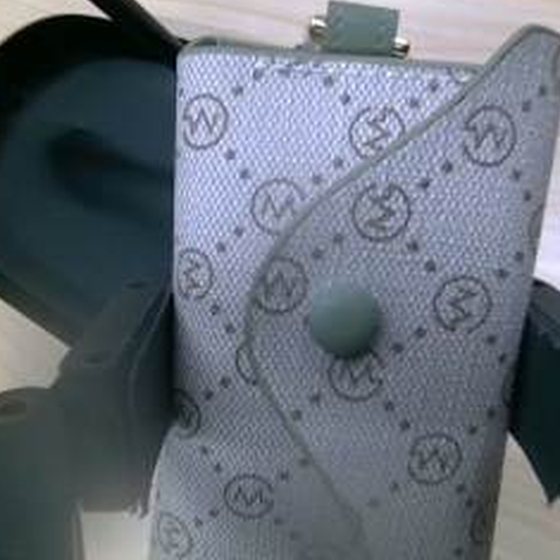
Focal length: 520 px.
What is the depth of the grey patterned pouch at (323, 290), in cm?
7.9
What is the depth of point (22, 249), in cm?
29.8
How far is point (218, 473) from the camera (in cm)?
8.3
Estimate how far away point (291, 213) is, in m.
0.074
